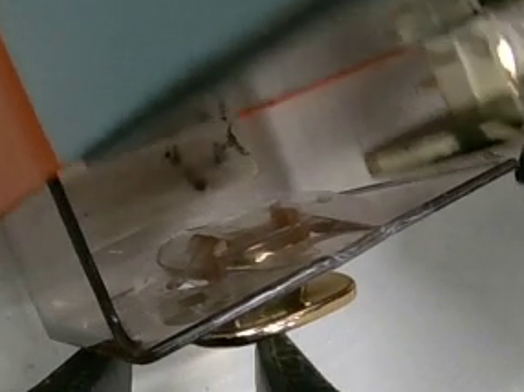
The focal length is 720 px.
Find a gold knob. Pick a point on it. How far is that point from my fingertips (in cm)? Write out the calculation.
Where the fingertips would meet: at (187, 343), depth ≈ 14.9 cm
Gold knob: at (286, 308), depth ≈ 13.6 cm
Ahead = object depth - fingertip depth = 13.6 - 14.9 = -1.3 cm
Right of the fingertips ≈ 1.9 cm
Down from the fingertips ≈ -0.8 cm
Straight-line distance = √(ahead² + right² + down²) = √((-1.3)² + 1.9² + (-0.8)²) = 2.4 cm
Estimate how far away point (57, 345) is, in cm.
16.5
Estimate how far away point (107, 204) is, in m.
0.17
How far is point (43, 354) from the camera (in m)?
0.16
